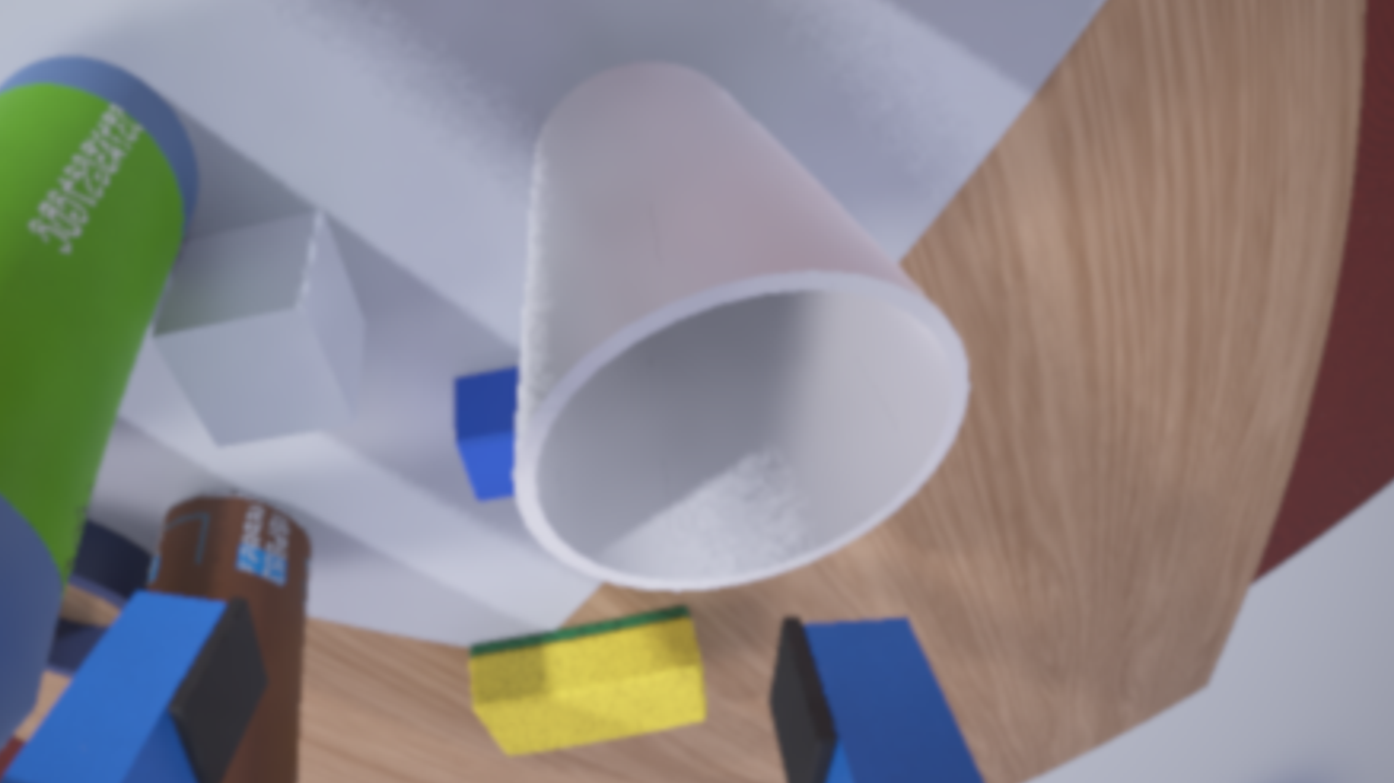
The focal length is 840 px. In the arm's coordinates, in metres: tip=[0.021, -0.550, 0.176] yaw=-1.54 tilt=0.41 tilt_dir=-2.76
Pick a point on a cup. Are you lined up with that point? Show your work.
Cup: pixel (724, 389)
Going straight down, the gripper lands at: (473, 152)
Gap right in the image ~ 0.049 m
Gap up in the image ~ -0.033 m
Image right, in the arm's axes = (cos(yaw), sin(yaw)) = (cos(-1.54), sin(-1.54)) = (0.031, -1.000)
Image up, in the arm's axes = (-sin(yaw), cos(yaw)) = (1.000, 0.031)
Move = gap right * image right + gap up * image up = 0.049 * (0.031, -1.000) + (-0.033) * (1.000, 0.031) = (-0.031, -0.050) m
Target = tip + move = (0.021, -0.550) + (-0.031, -0.050) = (-0.010, -0.600) m
Distance to move = sqrt((-0.031)**2 + (-0.050)**2) = 0.059 m
Lined up (within 0.02 m)? 0.059 >= 0.02, so no
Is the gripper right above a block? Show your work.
Block: pixel (265, 332)
Going straight down, the gripper lands at: (473, 152)
Gap right in the image ~ -0.047 m
Gap up in the image ~ -0.018 m
Image right, in the arm's axes = (cos(yaw), sin(yaw)) = (cos(-1.54), sin(-1.54)) = (0.031, -1.000)
Image up, in the arm's axes = (-sin(yaw), cos(yaw)) = (1.000, 0.031)
Move = gap right * image right + gap up * image up = -0.047 * (0.031, -1.000) + (-0.018) * (1.000, 0.031) = (-0.019, 0.046) m
Target = tip + move = (0.021, -0.550) + (-0.019, 0.046) = (0.002, -0.504) m
Distance to move = sqrt((-0.019)**2 + 0.046**2) = 0.050 m
Lined up (within 0.02 m)? 0.050 >= 0.02, so no
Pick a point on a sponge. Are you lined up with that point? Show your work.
Sponge: pixel (590, 682)
Going straight down, the gripper lands at: (473, 152)
Gap right in the image ~ 0.024 m
Gap up in the image ~ -0.218 m
Image right, in the arm's axes = (cos(yaw), sin(yaw)) = (cos(-1.54), sin(-1.54)) = (0.031, -1.000)
Image up, in the arm's axes = (-sin(yaw), cos(yaw)) = (1.000, 0.031)
Move = gap right * image right + gap up * image up = 0.024 * (0.031, -1.000) + (-0.218) * (1.000, 0.031) = (-0.217, -0.031) m
Target = tip + move = (0.021, -0.550) + (-0.217, -0.031) = (-0.196, -0.581) m
Distance to move = sqrt((-0.217)**2 + (-0.031)**2) = 0.219 m
Lined up (within 0.02 m)? 0.219 >= 0.02, so no
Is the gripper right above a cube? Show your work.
Cube: pixel (488, 431)
Going straight down, the gripper lands at: (473, 152)
Gap right in the image ~ -0.002 m
Gap up in the image ~ -0.068 m
Image right, in the arm's axes = (cos(yaw), sin(yaw)) = (cos(-1.54), sin(-1.54)) = (0.031, -1.000)
Image up, in the arm's axes = (-sin(yaw), cos(yaw)) = (1.000, 0.031)
Move = gap right * image right + gap up * image up = -0.002 * (0.031, -1.000) + (-0.068) * (1.000, 0.031) = (-0.068, 0.000) m
Target = tip + move = (0.021, -0.550) + (-0.068, 0.000) = (-0.047, -0.550) m
Distance to move = sqrt((-0.068)**2 + 0.000**2) = 0.068 m
Lined up (within 0.02 m)? 0.068 >= 0.02, so no
